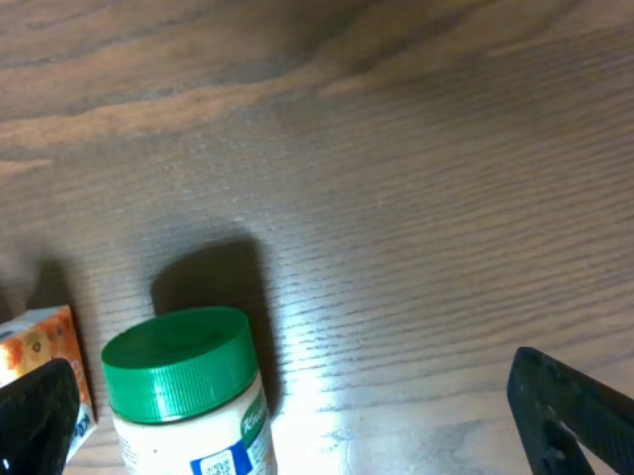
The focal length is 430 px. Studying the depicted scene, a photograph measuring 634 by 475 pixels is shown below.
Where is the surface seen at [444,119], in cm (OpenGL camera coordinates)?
(5.9, 5.5, -20.4)

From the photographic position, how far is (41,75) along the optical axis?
0.198 metres

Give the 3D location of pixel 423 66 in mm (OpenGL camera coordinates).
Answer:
(48, 79, -200)

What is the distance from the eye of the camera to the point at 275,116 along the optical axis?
0.667 feet

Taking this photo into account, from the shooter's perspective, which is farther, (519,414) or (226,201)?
(226,201)

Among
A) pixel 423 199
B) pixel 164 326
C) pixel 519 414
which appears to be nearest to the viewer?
pixel 519 414

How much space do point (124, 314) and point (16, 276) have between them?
0.204 ft

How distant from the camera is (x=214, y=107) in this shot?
0.663 ft

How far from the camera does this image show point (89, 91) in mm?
200

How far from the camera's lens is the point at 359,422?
0.763 feet

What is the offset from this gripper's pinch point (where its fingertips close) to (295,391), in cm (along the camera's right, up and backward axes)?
(-0.4, -4.8, -13.4)

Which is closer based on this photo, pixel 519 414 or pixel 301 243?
pixel 519 414

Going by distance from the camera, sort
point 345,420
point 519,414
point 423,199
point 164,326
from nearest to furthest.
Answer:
point 519,414 < point 164,326 < point 423,199 < point 345,420

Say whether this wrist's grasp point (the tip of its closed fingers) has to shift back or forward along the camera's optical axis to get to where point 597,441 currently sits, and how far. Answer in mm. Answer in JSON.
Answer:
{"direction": "back", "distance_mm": 22}

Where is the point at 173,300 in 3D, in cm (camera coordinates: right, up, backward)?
(-7.5, -3.3, -22.0)

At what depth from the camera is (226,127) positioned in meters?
0.204

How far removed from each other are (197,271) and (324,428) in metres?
0.109

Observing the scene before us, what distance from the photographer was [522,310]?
22.2 cm

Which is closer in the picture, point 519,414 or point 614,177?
point 519,414

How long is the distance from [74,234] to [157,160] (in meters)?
0.060

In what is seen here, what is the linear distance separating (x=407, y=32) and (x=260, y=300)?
0.146m

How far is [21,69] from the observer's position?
0.198 metres

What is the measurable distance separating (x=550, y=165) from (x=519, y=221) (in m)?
0.029

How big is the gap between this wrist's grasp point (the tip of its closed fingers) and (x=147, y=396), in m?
0.086

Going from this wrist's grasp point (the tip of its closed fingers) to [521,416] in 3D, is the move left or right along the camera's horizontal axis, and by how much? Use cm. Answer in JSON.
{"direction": "right", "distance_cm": 5.1}

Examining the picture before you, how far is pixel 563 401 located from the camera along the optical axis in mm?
81

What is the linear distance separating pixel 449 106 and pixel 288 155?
0.256ft
